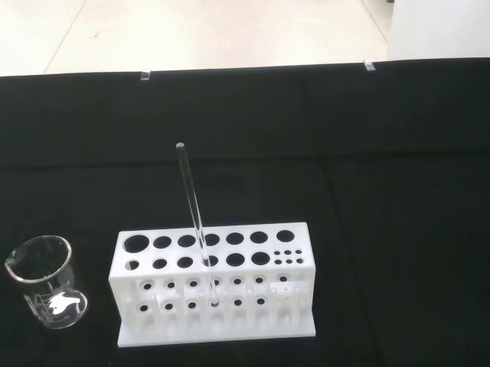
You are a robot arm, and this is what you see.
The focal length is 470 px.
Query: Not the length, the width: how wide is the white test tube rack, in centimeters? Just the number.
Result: 13.1
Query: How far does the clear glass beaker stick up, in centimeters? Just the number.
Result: 9.7
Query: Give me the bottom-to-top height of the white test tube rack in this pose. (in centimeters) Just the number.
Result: 9.0
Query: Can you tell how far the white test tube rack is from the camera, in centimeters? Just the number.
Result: 53.8
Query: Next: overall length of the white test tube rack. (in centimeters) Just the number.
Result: 22.7
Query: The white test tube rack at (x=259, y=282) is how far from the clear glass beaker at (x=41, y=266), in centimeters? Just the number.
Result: 25.8
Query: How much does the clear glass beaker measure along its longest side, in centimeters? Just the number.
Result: 11.0
